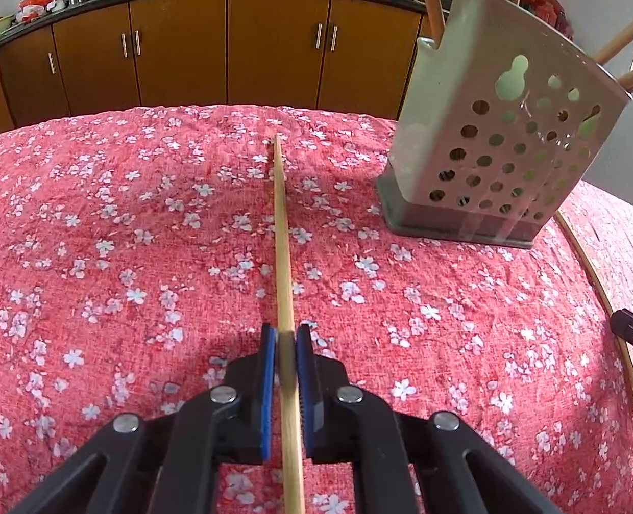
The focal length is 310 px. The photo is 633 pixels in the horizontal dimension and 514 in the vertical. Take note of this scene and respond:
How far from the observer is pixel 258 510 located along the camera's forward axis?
8.4cm

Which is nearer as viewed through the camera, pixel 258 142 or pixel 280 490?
pixel 280 490

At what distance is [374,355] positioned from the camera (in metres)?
0.132

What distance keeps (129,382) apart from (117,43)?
4.376 feet

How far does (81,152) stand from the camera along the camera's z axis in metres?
0.195

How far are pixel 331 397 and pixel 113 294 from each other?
4.57 inches

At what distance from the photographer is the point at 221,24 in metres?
0.890

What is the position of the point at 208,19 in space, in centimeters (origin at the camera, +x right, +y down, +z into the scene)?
(-36.9, -88.1, 85.9)

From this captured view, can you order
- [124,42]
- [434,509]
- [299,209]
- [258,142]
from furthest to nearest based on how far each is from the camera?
[124,42] → [258,142] → [299,209] → [434,509]

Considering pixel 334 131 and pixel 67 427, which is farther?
pixel 334 131

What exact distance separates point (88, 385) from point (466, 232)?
22.4cm

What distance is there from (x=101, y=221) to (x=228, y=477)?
0.155 meters

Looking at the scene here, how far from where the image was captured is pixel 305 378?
0.271ft

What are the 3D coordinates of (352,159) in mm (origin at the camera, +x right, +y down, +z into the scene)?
(28, -73, 228)

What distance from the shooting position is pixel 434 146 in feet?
0.461

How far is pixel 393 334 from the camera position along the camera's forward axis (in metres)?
0.141

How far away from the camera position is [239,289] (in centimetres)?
14.3

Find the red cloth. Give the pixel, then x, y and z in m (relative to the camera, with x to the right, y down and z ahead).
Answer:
(80,258), at (-0.128, 0.000, 0.136)
